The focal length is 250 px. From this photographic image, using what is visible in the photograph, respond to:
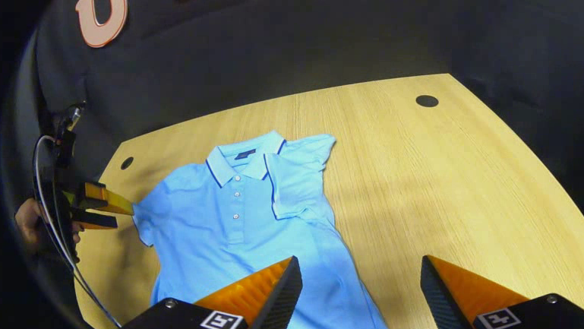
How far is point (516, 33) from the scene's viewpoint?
12.33 inches

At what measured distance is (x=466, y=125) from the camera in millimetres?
370

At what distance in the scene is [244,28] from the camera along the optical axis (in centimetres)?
44.7

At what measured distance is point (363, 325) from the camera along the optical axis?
7.74 inches

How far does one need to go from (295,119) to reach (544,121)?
2.316 feet

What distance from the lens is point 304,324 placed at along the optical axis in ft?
0.71

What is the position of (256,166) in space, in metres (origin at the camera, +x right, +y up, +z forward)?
(-0.066, -0.005, 0.440)

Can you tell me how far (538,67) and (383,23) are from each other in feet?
1.44

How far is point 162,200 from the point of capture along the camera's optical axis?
0.45 meters

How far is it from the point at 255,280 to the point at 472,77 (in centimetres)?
69.7

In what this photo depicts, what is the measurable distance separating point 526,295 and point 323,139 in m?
0.42

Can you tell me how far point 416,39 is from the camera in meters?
0.44

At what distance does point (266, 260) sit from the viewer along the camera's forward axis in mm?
296

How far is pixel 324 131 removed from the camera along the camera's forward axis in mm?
472

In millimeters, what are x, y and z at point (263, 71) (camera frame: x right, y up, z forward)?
(-80, 251, 549)

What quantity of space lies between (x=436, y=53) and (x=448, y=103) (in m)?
0.17

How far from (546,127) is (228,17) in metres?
0.90

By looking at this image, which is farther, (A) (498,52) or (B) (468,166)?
(A) (498,52)

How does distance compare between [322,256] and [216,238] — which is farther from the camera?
[216,238]

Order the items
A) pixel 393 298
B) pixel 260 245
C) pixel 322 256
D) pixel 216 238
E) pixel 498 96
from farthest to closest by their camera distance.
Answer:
pixel 498 96
pixel 216 238
pixel 260 245
pixel 322 256
pixel 393 298

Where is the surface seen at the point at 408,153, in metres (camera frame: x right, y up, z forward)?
(0.191, 0.021, 0.365)

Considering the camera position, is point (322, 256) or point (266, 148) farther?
point (266, 148)

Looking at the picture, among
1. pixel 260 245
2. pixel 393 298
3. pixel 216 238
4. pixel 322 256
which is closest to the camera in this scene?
pixel 393 298
